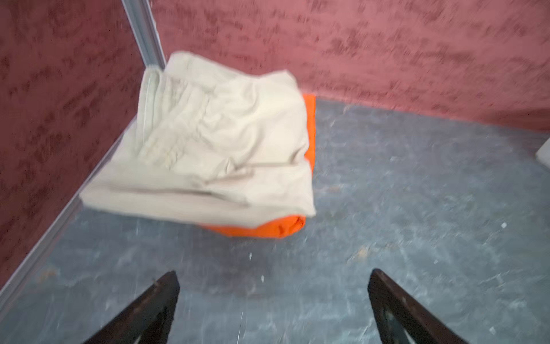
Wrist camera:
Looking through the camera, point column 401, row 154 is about 39.9 centimetres away.
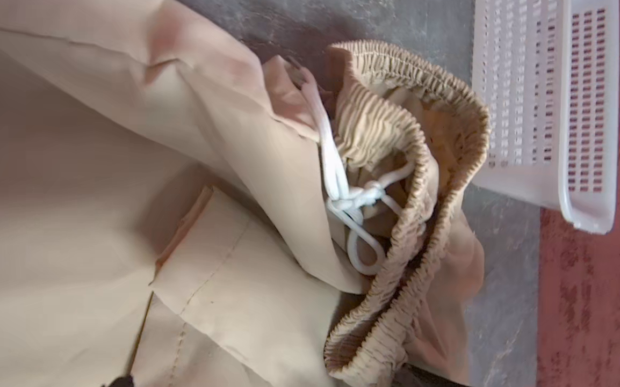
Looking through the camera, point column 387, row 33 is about 34.9 centimetres away.
